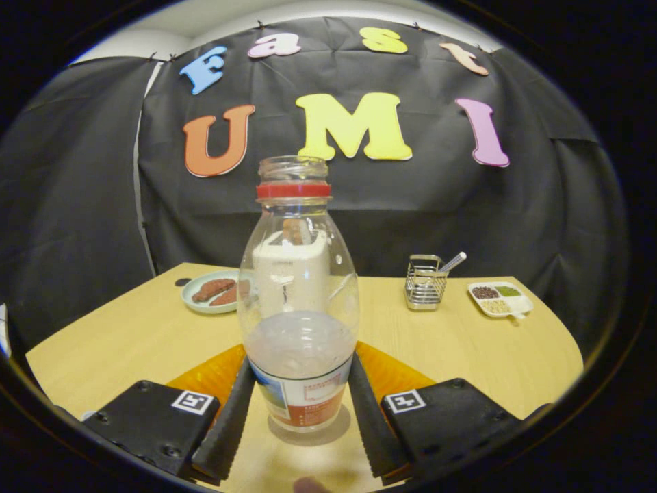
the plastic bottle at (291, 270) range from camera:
8.7cm.
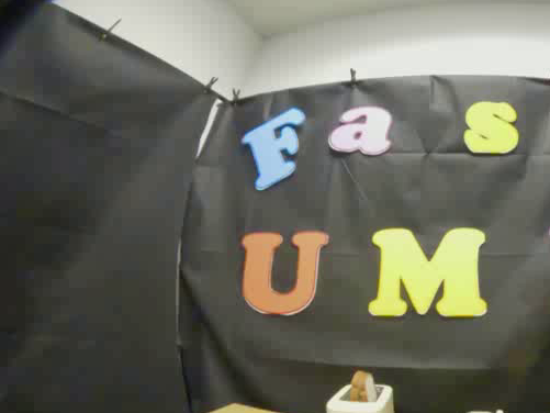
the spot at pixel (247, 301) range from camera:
123.5cm.
